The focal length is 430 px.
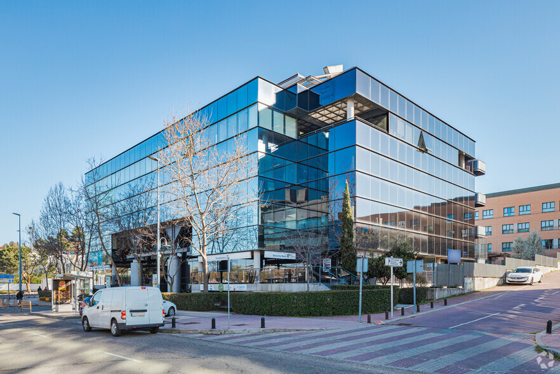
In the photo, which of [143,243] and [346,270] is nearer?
[346,270]

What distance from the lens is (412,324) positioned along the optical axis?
18.0 metres

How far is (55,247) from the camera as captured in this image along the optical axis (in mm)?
40750

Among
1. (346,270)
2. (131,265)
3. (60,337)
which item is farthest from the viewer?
(131,265)

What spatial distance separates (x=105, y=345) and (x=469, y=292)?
27.4 metres

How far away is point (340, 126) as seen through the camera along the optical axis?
35562 mm

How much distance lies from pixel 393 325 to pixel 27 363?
1345cm

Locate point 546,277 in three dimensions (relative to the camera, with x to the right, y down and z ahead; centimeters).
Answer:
(2924, 984, 4675)

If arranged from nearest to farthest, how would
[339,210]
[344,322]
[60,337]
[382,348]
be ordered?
[382,348] → [60,337] → [344,322] → [339,210]

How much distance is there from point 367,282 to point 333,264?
5752 millimetres

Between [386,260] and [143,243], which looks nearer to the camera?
[386,260]

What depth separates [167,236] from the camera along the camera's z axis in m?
41.6

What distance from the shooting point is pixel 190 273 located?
136 feet

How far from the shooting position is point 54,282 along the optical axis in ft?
143

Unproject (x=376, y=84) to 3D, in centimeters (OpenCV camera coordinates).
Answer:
(816, -869, 3619)

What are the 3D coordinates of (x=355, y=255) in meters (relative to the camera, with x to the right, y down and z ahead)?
(5.17, 4.66, 29.11)

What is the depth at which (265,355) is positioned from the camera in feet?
37.3

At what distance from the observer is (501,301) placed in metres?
26.1

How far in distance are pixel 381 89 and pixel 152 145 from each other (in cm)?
2517

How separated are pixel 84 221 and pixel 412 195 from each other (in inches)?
1258

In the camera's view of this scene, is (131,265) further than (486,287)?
Yes

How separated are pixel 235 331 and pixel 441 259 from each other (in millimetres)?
32816

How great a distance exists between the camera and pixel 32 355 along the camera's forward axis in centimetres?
1161
